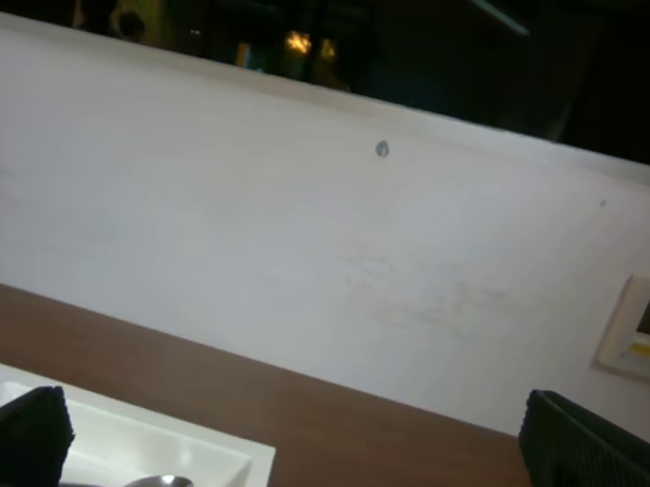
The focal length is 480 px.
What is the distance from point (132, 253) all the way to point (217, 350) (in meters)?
0.18

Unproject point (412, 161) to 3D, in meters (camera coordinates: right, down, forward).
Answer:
(0.109, -0.104, 0.609)

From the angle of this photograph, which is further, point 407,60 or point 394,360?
point 394,360

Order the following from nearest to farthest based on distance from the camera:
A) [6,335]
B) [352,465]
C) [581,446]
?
[581,446], [352,465], [6,335]

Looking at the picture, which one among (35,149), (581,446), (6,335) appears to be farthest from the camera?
(35,149)

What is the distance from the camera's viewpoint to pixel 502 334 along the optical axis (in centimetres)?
64.8

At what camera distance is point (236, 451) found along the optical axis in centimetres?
41.5

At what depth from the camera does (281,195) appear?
2.067ft

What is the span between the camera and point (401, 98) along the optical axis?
62.5cm

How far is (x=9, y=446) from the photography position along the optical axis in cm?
7.3

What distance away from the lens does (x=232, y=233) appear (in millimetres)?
646

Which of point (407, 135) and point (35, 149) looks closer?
point (407, 135)

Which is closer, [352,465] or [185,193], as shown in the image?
[352,465]

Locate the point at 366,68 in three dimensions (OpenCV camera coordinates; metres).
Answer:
(0.053, -0.229, 0.621)

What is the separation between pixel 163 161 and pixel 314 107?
218 millimetres

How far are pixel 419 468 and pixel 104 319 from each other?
1.518ft

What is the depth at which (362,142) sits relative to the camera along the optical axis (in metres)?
0.61

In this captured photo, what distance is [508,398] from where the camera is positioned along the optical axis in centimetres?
66.7

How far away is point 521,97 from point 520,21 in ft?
0.30

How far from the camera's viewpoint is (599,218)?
60.8cm

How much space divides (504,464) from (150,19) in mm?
739

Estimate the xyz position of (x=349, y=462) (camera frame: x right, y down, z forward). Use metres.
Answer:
(0.025, 0.240, 0.524)

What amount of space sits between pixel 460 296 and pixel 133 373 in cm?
42.6
